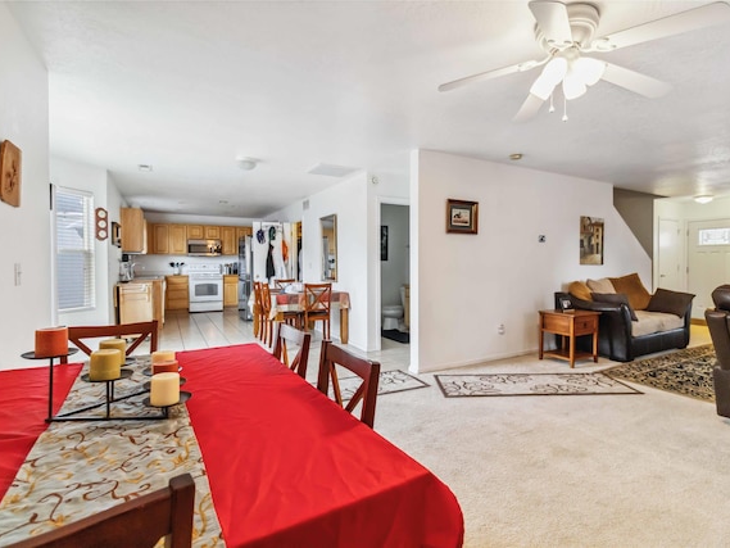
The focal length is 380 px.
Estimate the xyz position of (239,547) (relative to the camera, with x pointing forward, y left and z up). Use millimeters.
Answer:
(604, 196, -428)

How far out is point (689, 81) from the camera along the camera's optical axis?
2373mm

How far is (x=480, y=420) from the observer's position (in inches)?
110

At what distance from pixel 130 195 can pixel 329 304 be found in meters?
4.19

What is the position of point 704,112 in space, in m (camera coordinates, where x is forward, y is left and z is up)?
(2.86, -2.69, 1.28)

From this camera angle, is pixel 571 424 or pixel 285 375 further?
pixel 571 424

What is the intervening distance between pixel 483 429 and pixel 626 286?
13.7 ft

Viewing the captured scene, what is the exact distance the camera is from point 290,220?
8.13 m

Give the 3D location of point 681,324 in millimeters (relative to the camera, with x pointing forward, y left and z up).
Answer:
(4808, -4204, -663)

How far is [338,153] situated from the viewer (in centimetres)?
413

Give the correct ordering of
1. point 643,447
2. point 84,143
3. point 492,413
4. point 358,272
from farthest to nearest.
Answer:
point 358,272 → point 84,143 → point 492,413 → point 643,447

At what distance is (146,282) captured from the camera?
18.9ft

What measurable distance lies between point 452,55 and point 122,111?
2.49 m

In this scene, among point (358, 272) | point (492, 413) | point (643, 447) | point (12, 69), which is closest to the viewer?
point (12, 69)

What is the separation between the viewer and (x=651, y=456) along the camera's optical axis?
2.22m

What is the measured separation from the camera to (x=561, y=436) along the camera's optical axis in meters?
2.49

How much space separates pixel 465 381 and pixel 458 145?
7.74ft

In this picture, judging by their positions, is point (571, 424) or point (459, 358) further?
point (459, 358)

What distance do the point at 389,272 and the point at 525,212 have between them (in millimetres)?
2897

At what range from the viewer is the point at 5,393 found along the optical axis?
131 centimetres

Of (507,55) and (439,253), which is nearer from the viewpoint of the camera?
(507,55)

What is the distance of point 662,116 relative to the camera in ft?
9.65

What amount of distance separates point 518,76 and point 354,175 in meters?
3.12
